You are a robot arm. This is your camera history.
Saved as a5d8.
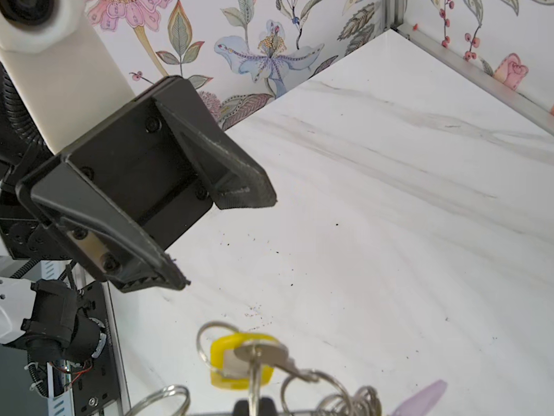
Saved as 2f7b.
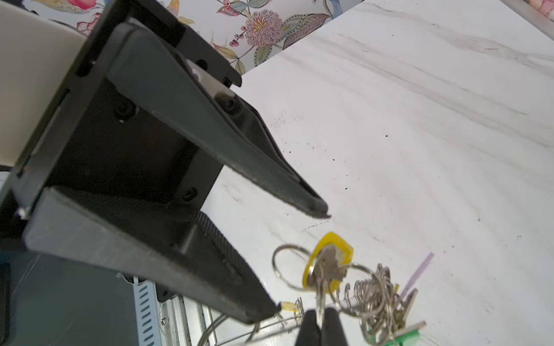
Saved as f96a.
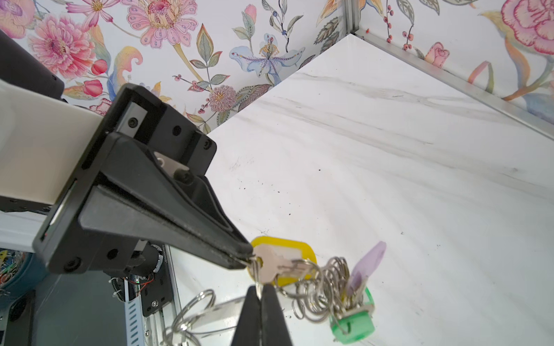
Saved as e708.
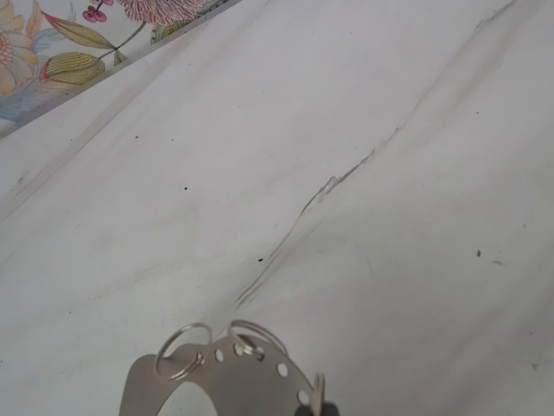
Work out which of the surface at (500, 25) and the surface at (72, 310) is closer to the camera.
the surface at (500, 25)
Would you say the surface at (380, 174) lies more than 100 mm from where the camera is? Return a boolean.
true
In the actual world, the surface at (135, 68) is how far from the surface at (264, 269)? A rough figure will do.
269 mm
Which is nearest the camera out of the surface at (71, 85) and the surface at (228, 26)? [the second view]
the surface at (71, 85)
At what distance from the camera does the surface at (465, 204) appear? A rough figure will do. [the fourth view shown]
188 mm
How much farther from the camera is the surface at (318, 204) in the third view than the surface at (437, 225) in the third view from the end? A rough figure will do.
78 mm
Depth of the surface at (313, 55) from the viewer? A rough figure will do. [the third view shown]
764 mm
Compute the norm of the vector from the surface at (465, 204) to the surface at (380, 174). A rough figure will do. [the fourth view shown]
52 mm
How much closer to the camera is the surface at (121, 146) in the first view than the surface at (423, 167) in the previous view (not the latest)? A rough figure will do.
289 mm
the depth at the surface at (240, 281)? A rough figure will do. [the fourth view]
235 mm
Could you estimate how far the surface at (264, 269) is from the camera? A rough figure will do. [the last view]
230 mm
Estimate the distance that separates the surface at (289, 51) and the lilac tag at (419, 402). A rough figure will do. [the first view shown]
629 mm
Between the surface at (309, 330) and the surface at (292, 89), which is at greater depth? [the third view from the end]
the surface at (292, 89)
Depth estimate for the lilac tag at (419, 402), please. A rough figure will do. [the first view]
389 mm
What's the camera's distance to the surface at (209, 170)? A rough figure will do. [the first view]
182 mm
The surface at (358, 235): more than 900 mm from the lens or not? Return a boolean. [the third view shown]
false
